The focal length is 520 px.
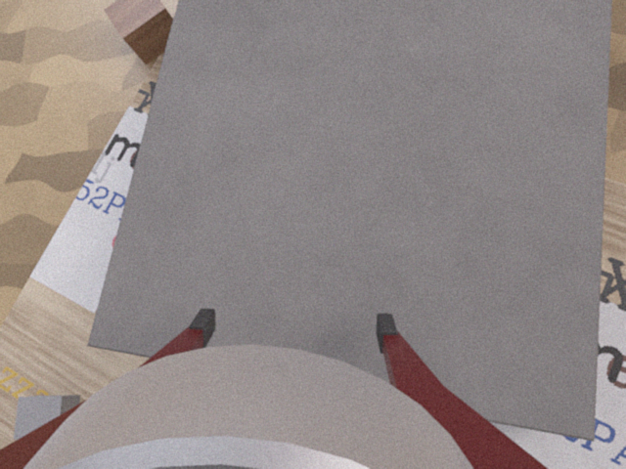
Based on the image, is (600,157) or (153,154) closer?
(600,157)

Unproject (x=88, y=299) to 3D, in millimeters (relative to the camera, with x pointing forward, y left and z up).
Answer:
(295, 129, -37)

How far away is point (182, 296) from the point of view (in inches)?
8.52

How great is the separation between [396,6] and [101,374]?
0.793 ft

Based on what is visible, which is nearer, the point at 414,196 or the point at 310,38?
the point at 414,196

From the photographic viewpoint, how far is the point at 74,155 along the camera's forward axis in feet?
1.060

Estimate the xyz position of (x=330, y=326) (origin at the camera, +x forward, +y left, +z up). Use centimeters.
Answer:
(20.1, -0.7, -3.6)

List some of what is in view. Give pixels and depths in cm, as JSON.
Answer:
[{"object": "block", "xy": [40, 411], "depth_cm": 26.6}, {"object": "box", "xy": [379, 192], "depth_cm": 21.2}]

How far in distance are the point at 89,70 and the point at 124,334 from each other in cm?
20.4

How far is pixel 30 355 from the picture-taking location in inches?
11.54

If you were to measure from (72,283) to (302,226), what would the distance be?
163 mm

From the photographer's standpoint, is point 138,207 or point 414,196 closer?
point 414,196

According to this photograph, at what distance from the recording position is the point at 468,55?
0.722ft

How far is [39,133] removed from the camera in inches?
13.11

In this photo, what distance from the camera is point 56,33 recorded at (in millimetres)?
352

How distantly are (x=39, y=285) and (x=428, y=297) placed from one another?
9.12 inches

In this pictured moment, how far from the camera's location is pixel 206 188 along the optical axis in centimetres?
22.8

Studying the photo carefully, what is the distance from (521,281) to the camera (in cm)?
19.2
